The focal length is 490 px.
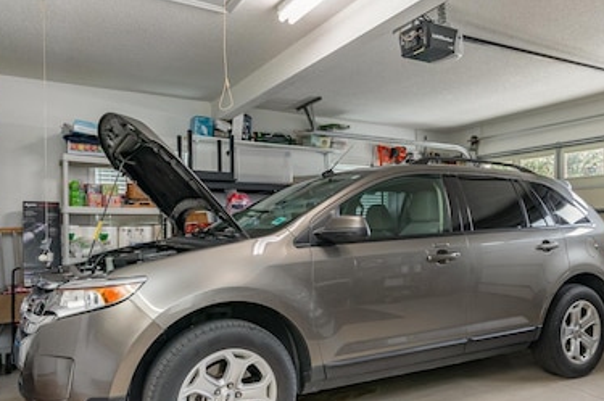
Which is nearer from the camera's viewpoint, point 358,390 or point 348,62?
point 358,390

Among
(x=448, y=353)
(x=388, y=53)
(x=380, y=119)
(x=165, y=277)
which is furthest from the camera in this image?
(x=380, y=119)

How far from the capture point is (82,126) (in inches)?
194

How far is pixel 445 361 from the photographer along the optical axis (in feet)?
9.67

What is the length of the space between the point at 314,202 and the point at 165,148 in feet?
2.85

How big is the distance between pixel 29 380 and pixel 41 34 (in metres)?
2.77

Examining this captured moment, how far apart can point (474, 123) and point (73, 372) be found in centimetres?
611

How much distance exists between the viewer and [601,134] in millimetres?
5187

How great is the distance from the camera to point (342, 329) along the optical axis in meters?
2.62

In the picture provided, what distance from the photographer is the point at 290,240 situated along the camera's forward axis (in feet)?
8.53

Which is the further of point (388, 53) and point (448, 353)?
point (388, 53)

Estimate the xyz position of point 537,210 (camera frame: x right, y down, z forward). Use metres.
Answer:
(1.76, 0.07, 3.46)

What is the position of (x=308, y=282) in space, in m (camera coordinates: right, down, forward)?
(0.04, 0.44, 2.57)

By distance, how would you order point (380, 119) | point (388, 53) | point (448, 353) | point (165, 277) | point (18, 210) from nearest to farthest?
point (165, 277)
point (448, 353)
point (388, 53)
point (18, 210)
point (380, 119)

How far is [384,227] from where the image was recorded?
2.93m

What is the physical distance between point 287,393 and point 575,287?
95.9 inches

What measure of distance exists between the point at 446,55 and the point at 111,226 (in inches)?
147

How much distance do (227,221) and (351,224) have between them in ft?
2.15

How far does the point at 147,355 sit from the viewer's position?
93.6 inches

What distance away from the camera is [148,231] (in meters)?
5.26

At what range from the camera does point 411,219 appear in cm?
303

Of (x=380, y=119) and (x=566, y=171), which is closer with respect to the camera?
(x=566, y=171)

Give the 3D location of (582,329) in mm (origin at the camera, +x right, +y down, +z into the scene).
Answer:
(2208, 1010, 3511)
